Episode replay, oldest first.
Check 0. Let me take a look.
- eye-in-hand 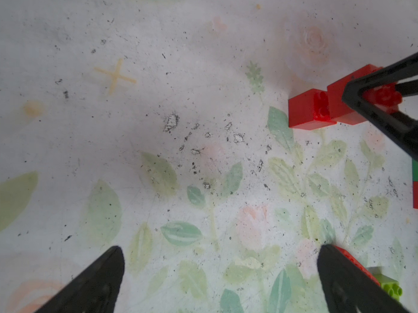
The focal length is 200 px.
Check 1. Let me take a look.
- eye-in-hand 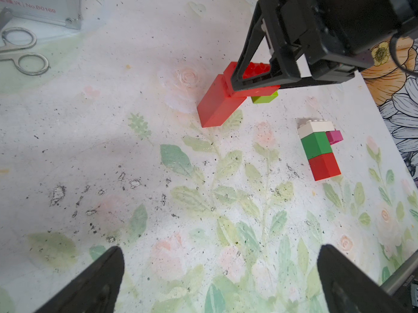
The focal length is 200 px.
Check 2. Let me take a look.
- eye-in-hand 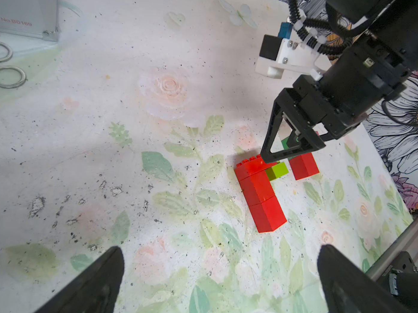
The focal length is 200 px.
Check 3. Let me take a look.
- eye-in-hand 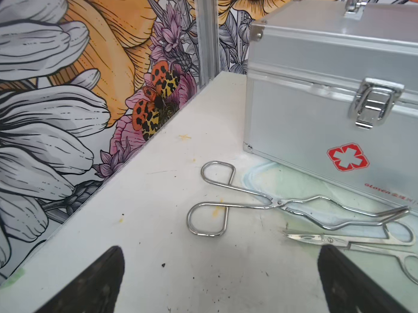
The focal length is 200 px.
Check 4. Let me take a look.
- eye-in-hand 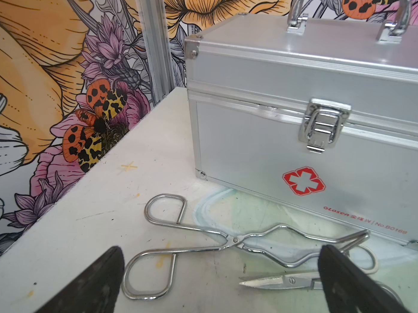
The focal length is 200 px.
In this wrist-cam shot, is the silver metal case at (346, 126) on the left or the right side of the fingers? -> right
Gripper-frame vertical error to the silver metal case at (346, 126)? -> up 2.9 cm
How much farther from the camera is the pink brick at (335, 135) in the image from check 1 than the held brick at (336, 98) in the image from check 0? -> 20.1 cm
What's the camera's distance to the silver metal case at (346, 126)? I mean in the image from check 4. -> about 15.7 cm
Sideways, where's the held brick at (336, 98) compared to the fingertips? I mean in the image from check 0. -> right 10.2 cm
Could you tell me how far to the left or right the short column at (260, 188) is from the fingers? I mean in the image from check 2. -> right 5.3 cm
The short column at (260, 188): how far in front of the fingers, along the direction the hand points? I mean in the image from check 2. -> about 17.1 cm
